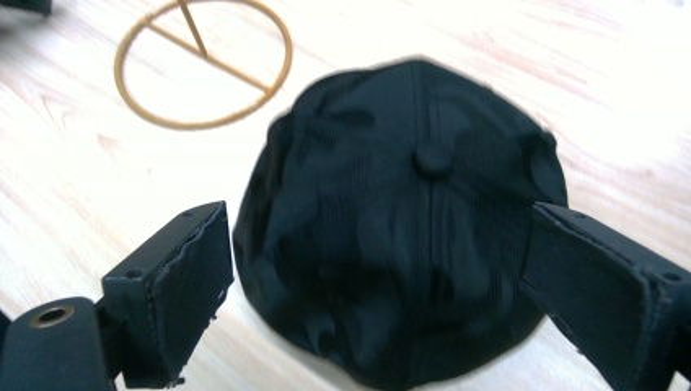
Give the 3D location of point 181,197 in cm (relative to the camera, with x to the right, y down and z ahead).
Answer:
(-12.6, 0.2, 27.3)

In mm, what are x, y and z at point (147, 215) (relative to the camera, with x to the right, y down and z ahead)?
(-150, 16, 268)

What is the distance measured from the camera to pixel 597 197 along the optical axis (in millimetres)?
273

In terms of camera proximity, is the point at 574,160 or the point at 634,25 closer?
the point at 574,160

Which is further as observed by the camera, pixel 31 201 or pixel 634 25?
pixel 634 25

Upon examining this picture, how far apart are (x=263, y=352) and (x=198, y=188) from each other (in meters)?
0.133

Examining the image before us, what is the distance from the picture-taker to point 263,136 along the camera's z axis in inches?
11.54

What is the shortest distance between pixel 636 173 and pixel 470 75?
155mm

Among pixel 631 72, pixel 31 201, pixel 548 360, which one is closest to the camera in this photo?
pixel 548 360

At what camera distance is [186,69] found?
1.054ft

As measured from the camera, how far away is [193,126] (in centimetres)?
29.4

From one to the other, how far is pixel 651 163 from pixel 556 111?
0.272ft

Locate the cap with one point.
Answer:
(408,220)

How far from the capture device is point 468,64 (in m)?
0.323

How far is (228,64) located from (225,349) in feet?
0.788

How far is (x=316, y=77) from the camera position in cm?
31.7

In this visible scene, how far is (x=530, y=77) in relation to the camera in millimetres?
318

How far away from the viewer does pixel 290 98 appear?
0.307 metres
